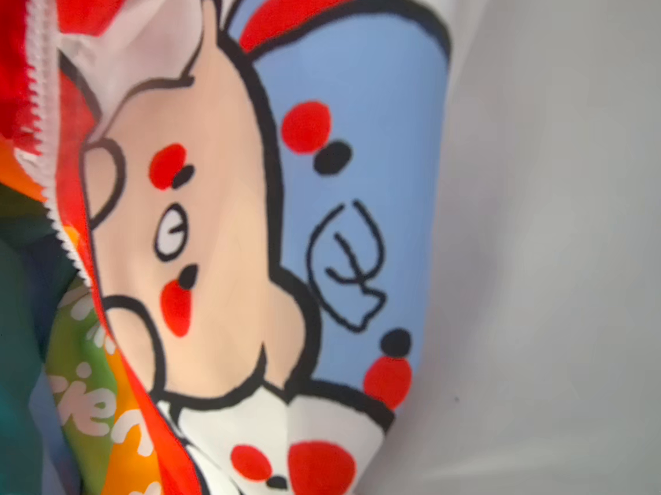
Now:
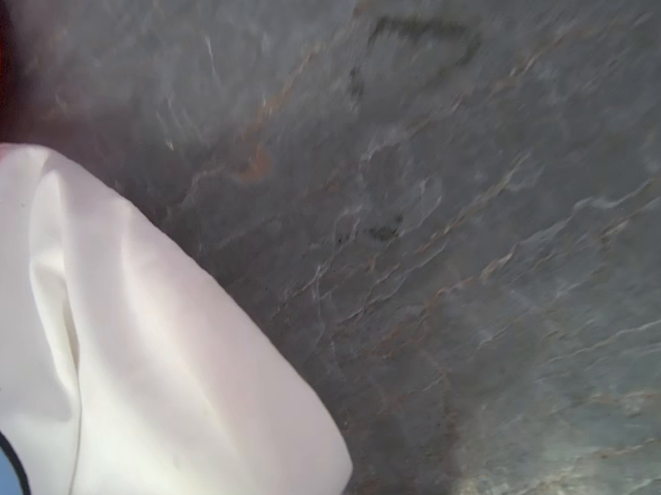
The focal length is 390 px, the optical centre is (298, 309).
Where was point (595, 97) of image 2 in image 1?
out of view
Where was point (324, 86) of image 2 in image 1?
out of view
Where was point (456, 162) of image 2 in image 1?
out of view
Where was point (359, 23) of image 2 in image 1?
out of view
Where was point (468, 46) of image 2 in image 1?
out of view
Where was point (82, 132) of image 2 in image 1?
out of view
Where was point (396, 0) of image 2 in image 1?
out of view
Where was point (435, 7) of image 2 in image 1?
out of view
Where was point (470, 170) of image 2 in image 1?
out of view
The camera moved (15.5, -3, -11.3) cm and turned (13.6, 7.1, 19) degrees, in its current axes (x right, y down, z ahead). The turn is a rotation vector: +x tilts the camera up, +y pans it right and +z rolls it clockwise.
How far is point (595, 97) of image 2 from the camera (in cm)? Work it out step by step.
In image 1: out of view, so can't triangulate
Depth by eye ≈ 13.1 cm
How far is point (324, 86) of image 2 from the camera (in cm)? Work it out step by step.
In image 1: out of view, so can't triangulate
Depth by eye ≈ 16.2 cm
